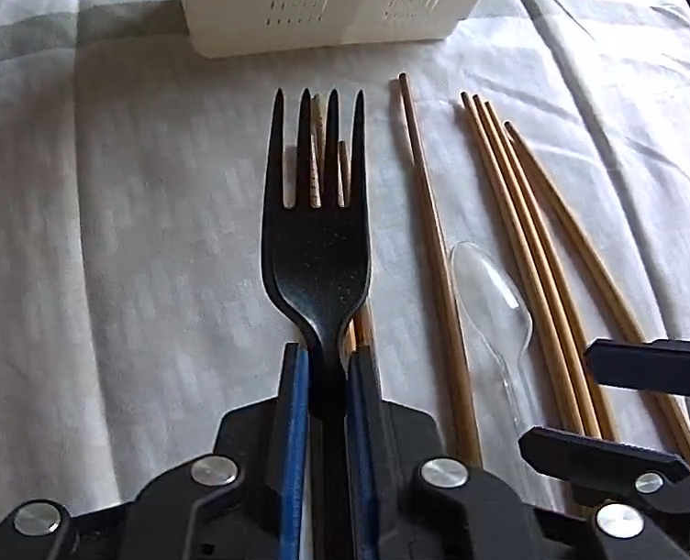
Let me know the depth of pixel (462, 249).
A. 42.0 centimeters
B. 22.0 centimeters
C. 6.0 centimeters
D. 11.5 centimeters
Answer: B. 22.0 centimeters
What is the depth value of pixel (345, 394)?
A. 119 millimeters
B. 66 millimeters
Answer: A. 119 millimeters
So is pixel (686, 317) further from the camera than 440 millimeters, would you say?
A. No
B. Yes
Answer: A. No
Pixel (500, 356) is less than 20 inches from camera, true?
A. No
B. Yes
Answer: B. Yes
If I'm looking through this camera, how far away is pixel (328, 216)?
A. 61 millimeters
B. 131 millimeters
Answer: B. 131 millimeters
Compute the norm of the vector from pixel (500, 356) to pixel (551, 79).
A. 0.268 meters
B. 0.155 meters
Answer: B. 0.155 meters
